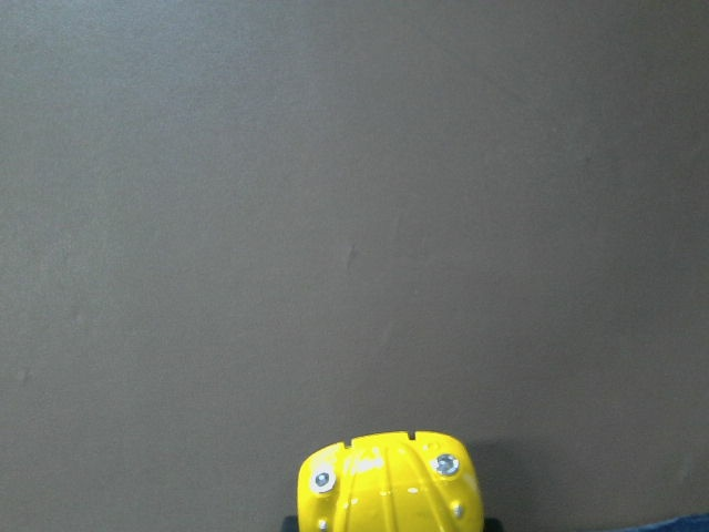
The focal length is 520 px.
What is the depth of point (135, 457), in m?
0.18
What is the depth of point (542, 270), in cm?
18.0
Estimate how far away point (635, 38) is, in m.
0.19
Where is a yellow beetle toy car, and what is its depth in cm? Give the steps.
Location: (390, 481)
Opposite edges: (298, 481), (476, 481)
Apparent span = 476 - 298 = 178 px
Physical span ≈ 4.6 cm
Distance = focal length · physical span / apparent span = 520 · 4.6 / 178 = 13.4 cm
